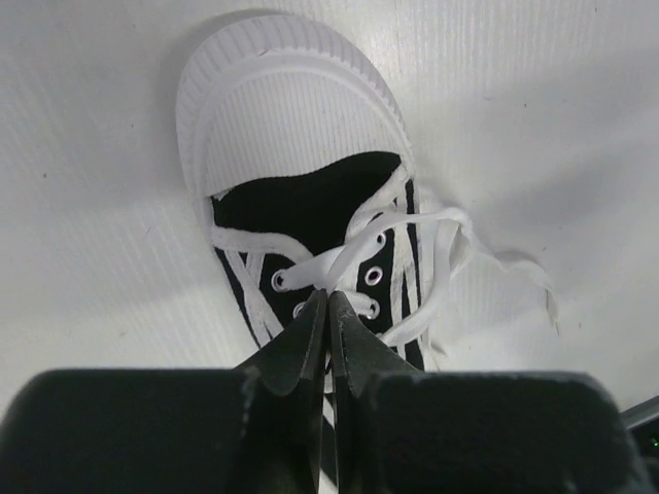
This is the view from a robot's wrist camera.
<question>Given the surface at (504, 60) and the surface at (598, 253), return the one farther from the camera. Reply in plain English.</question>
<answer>That's the surface at (598, 253).</answer>
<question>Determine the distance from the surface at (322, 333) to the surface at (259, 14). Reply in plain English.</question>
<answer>~12.1 cm</answer>
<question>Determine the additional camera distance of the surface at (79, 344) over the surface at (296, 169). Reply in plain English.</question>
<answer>Around 5.6 cm, I think.</answer>
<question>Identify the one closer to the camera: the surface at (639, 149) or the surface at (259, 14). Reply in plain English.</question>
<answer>The surface at (259, 14) is closer to the camera.</answer>
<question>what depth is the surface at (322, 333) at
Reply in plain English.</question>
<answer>The surface at (322, 333) sits about 10.5 cm away.</answer>
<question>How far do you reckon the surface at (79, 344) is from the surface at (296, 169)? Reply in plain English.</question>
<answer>~14.5 cm</answer>
